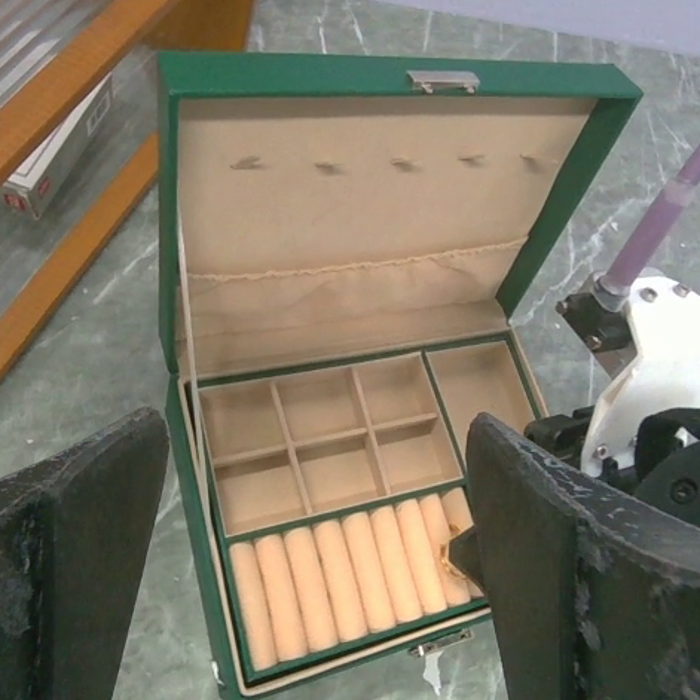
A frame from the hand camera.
The Euclidean distance from the gripper fingertips to the box near (x=376, y=180) is 20 cm.
